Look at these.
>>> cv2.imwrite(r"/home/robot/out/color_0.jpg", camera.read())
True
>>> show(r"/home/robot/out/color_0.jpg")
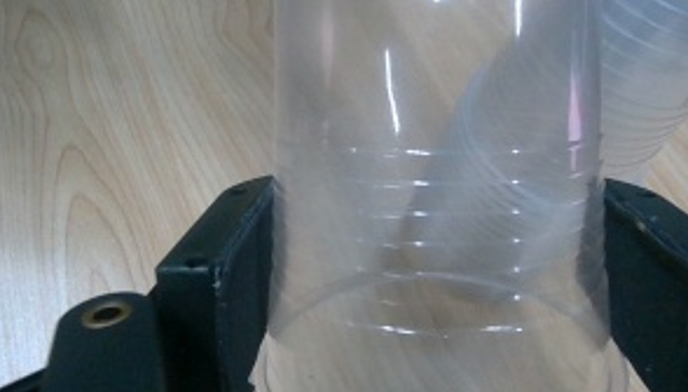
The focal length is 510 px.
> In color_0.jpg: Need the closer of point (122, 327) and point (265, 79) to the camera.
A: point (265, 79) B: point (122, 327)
B
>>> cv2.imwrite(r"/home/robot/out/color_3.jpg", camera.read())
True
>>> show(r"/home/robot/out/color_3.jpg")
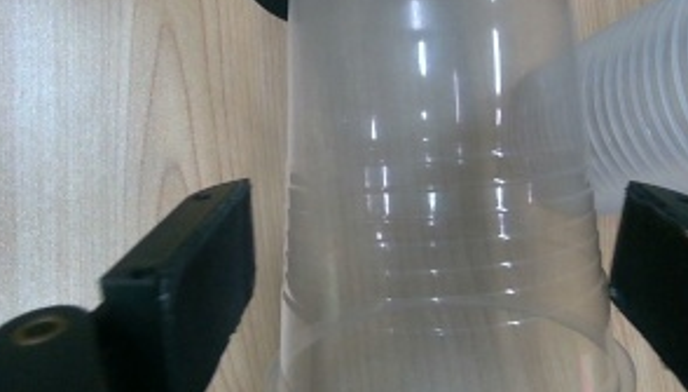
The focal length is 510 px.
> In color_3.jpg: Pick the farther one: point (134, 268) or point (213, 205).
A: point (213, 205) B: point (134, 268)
A
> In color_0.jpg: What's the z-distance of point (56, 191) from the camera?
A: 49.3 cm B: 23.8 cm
B
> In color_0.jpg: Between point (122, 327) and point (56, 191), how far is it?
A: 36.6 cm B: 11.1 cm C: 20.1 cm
C
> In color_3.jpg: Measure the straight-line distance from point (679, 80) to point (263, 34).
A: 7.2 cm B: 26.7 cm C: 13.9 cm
C
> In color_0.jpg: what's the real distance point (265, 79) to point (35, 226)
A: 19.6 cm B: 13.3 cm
B
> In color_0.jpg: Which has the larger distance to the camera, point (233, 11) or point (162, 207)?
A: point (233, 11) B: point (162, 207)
A
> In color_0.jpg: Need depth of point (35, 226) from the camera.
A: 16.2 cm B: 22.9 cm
B
